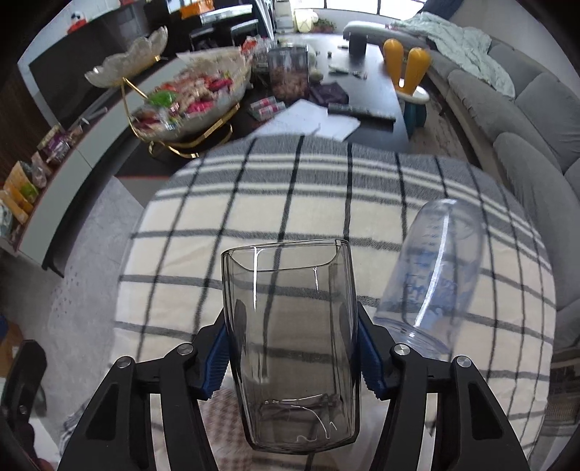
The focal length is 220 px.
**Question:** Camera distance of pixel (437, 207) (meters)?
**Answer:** About 0.143 meters.

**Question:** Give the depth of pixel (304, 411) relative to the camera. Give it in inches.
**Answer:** It's 3.0 inches away.

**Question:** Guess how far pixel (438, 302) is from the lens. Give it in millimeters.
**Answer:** Maybe 120 millimeters.

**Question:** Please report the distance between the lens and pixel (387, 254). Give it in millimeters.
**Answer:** 191 millimeters or so.

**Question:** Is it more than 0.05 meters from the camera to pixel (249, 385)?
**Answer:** yes

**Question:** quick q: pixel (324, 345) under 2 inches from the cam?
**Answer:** no

